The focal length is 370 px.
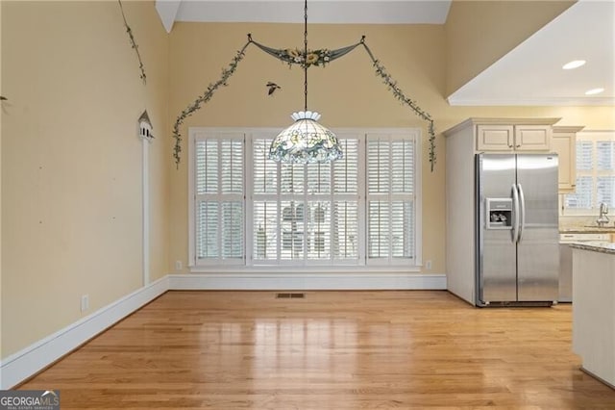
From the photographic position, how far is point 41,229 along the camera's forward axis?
8.86 feet

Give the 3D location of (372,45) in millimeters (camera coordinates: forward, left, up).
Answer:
(5352, -928, 2274)

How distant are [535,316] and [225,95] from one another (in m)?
4.76

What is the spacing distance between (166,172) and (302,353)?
338cm

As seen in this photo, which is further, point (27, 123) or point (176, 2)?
point (176, 2)

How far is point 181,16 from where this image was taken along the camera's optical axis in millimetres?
5250

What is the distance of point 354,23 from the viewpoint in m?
5.34

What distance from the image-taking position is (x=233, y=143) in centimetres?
528

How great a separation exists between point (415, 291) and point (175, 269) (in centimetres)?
340

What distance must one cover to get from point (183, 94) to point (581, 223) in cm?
590

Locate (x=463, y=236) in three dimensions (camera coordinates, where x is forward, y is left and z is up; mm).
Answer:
(4777, -1994, -399)

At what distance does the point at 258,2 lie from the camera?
204 inches

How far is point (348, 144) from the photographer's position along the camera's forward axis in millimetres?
5312

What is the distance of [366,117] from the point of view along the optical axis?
210 inches

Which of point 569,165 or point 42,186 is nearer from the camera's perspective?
point 42,186

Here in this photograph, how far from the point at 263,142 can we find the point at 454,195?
8.90ft

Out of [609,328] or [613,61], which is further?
[613,61]

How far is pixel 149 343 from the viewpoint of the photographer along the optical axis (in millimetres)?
3256

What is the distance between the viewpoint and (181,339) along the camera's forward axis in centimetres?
334

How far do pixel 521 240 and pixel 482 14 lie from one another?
2635 mm

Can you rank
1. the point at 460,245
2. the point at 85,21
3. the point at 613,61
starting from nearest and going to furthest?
the point at 85,21 < the point at 613,61 < the point at 460,245

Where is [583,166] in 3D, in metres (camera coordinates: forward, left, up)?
(5.32, -3.93, 0.55)

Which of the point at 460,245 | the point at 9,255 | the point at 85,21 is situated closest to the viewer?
the point at 9,255
